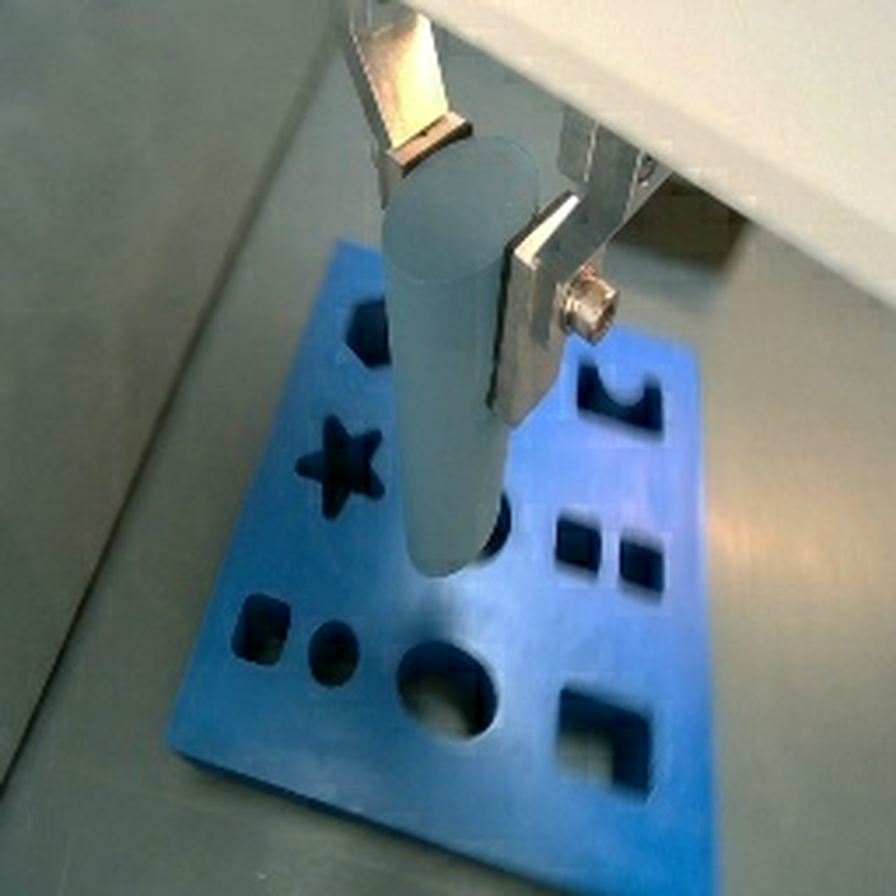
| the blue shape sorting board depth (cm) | 24.0 |
